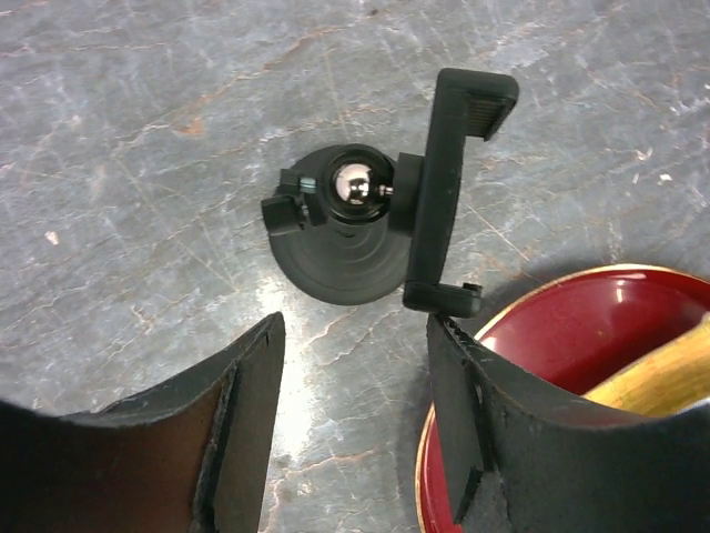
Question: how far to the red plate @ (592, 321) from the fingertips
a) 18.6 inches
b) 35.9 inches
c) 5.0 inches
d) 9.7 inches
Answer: d

